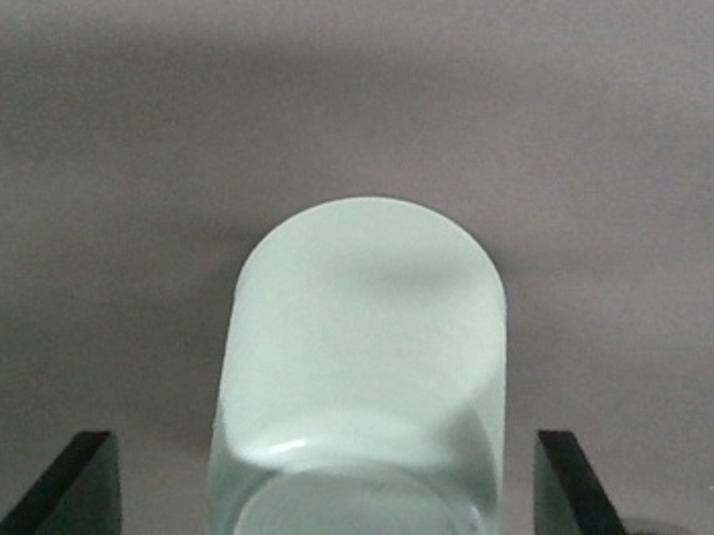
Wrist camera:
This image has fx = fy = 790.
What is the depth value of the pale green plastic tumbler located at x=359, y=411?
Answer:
14.3 cm.
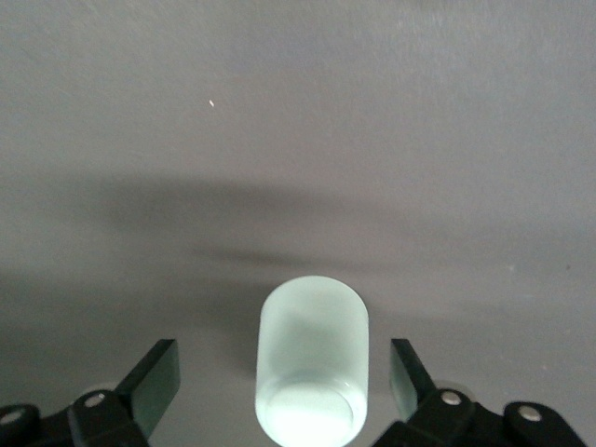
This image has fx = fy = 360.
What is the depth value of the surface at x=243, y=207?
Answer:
23.5 cm.
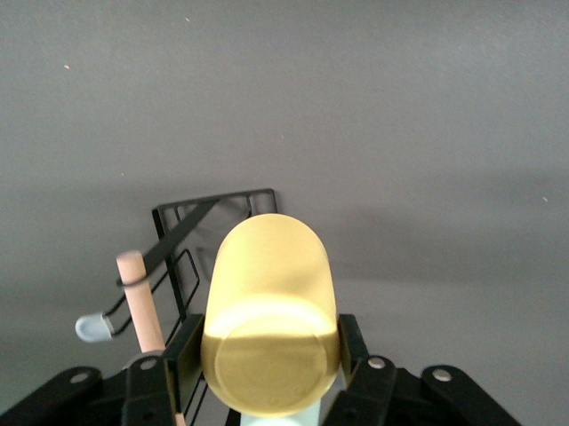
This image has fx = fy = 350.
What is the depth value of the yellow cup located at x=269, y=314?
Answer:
12.6 cm.
